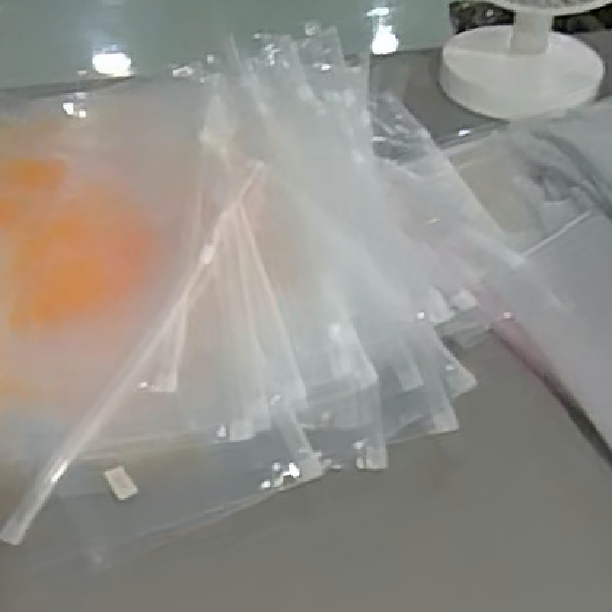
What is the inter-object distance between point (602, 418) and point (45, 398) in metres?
0.291

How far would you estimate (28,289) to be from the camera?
1.921 feet

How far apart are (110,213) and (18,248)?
62mm

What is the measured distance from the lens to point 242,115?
671mm

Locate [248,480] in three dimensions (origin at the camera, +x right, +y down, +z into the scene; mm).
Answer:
(-28, 84, 482)

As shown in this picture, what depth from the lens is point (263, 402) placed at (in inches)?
20.07

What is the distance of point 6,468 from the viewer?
1.581 feet

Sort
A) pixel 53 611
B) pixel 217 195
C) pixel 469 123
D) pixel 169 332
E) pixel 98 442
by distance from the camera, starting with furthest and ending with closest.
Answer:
1. pixel 469 123
2. pixel 217 195
3. pixel 169 332
4. pixel 98 442
5. pixel 53 611

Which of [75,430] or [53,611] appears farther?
[75,430]

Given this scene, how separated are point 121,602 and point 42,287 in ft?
0.698

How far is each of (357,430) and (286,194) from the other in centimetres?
17.6

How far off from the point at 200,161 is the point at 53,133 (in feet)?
0.405

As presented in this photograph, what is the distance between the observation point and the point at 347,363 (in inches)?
20.44

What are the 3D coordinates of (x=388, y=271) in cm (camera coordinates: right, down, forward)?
(4.8, -2.1, 58.8)

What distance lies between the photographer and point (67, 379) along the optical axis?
0.526 meters

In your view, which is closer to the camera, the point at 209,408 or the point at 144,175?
the point at 209,408

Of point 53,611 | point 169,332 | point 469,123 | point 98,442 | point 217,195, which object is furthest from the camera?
point 469,123

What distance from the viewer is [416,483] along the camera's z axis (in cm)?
49.4

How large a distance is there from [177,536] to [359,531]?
8.6cm

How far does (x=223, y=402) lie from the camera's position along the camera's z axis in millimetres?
513

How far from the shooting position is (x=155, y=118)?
681 millimetres

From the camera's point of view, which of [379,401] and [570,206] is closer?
[379,401]

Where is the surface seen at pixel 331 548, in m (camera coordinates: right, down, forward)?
(0.011, 0.113, 0.471)
